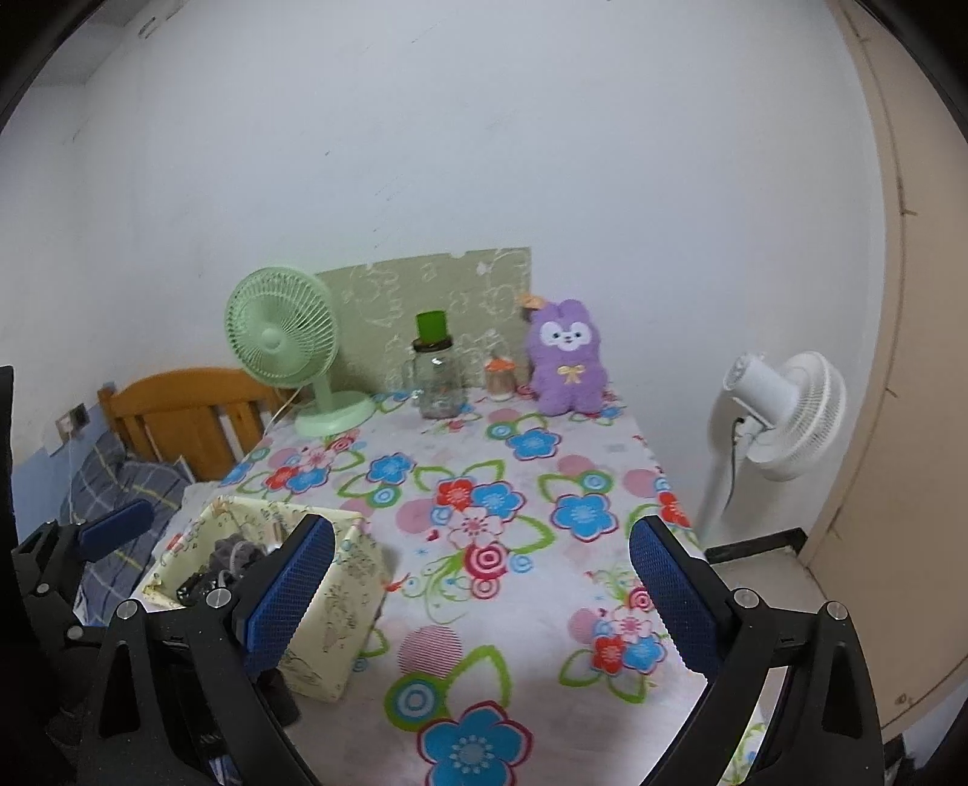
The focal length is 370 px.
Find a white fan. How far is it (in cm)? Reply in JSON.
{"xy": [794, 402], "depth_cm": 53.7}
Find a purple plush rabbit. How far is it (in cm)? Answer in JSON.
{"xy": [569, 378], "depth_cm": 61.6}
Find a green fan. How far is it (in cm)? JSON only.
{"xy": [280, 323], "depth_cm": 50.9}
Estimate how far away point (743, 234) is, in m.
0.586
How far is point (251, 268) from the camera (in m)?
0.682
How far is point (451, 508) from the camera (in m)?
0.451
